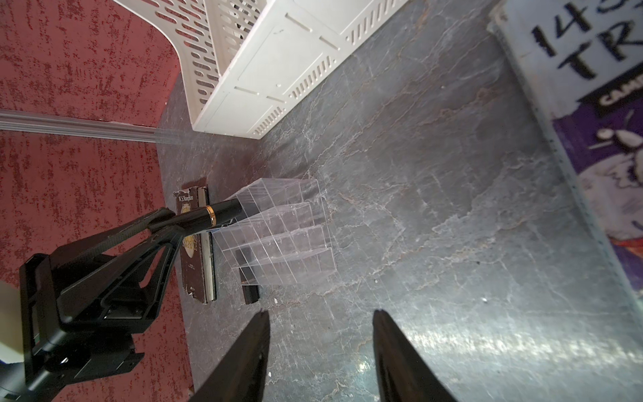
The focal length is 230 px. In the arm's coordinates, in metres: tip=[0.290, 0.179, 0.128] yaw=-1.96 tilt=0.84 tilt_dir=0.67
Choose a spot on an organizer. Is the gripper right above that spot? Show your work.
Organizer: at (258, 51)
Where the gripper would land: (422, 256)
Error right in the picture ≈ -0.103 m
Error up in the picture ≈ 0.150 m
Picture right, in the arm's axes = (cos(yaw), sin(yaw)) = (cos(-1.96), sin(-1.96)) = (-0.379, -0.925)
Picture up, in the arm's axes = (-sin(yaw), cos(yaw)) = (0.925, -0.379)
Move = error right × picture right + error up × picture up = -0.103 × (-0.379, -0.925) + 0.150 × (0.925, -0.379) = (0.178, 0.038) m
New position = tip + move = (0.290, 0.179) + (0.178, 0.038) = (0.468, 0.217) m
Distance to move = √(0.178² + 0.038²) = 0.182 m
Lined up (within 0.02 m)? 0.182 ≥ 0.02, so no
